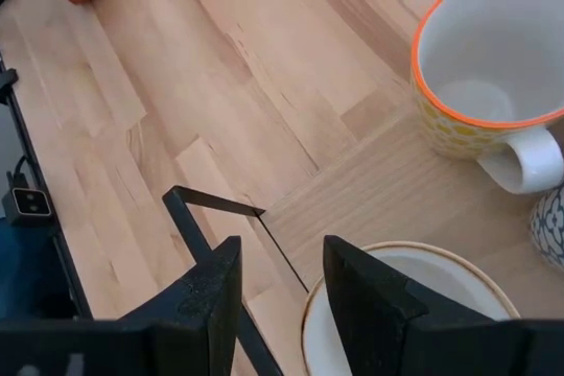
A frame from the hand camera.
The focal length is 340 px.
* **the yellow-dotted mug located at column 501, row 50 left-right relation to gripper:** Right.
* **the blue-and-white patterned mug located at column 560, row 217 distance from lens:** 6.6 inches.
* **the yellow-dotted mug located at column 501, row 50 forward offset from the fingertips along the tool axis:** 5.4 inches.
* **up-down alignment to the yellow-dotted mug located at column 501, row 50, tool frame:** 2.6 inches up.
